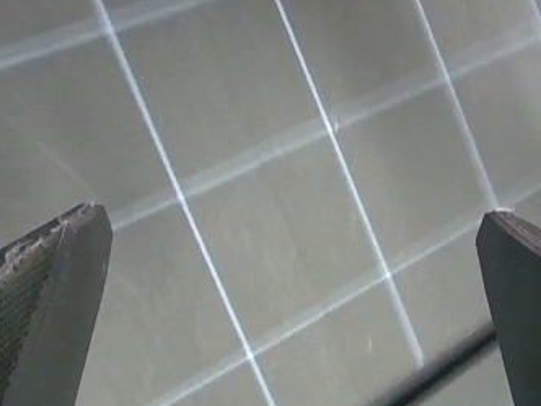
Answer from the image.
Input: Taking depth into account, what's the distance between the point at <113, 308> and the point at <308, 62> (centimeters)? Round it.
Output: about 20 cm
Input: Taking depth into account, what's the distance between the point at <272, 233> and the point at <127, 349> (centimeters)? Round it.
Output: about 11 cm
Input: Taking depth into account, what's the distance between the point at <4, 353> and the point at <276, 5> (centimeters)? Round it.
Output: about 35 cm
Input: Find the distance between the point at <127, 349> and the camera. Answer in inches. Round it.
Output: about 15 in
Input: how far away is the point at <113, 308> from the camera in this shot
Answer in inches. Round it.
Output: about 15 in
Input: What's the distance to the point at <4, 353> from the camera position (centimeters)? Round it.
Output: about 10 cm
